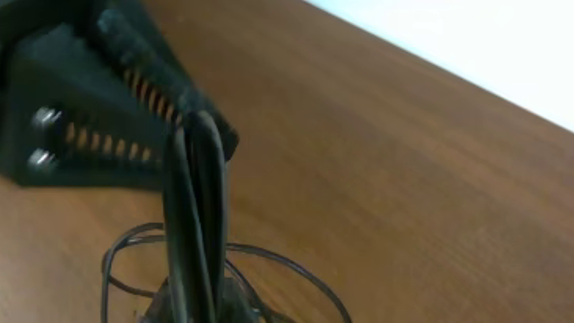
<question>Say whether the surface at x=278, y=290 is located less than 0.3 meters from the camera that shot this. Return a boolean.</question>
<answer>false</answer>
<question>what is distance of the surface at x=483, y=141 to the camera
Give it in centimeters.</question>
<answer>About 64.8 centimeters.</answer>
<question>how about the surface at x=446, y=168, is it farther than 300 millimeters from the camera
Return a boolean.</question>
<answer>true</answer>
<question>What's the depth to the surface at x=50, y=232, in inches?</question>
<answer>Around 21.5 inches.</answer>
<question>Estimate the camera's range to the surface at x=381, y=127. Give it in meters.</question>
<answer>It's 0.657 meters away.</answer>
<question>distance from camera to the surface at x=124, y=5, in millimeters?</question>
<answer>Estimated at 190 millimeters.</answer>
